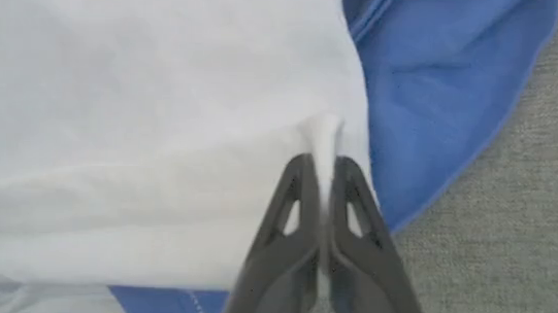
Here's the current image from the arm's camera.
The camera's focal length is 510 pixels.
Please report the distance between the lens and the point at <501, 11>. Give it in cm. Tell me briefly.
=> The point at <501, 11> lies at roughly 11.6 cm from the camera.
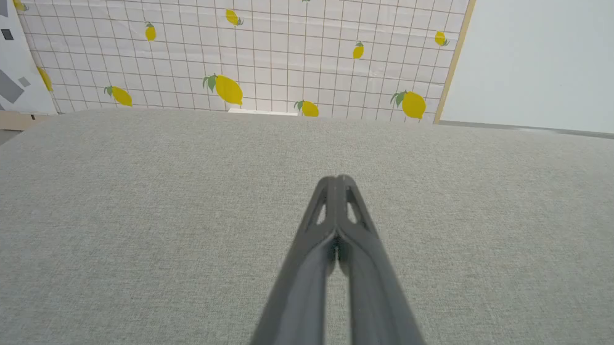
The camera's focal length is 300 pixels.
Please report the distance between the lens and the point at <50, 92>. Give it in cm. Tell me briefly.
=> The point at <50, 92> lies at roughly 98.6 cm from the camera.
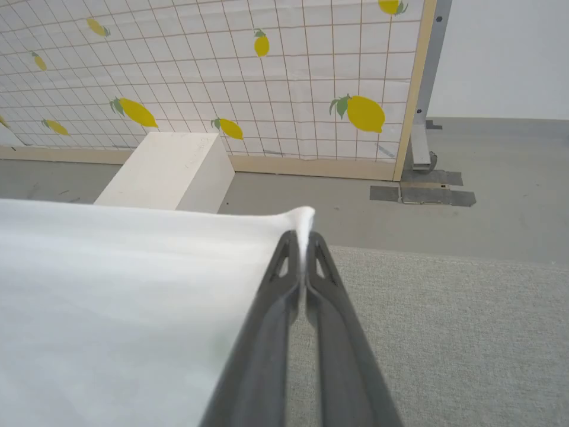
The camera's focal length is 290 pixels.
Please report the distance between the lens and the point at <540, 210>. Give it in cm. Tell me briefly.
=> The point at <540, 210> lies at roughly 64.8 cm from the camera.
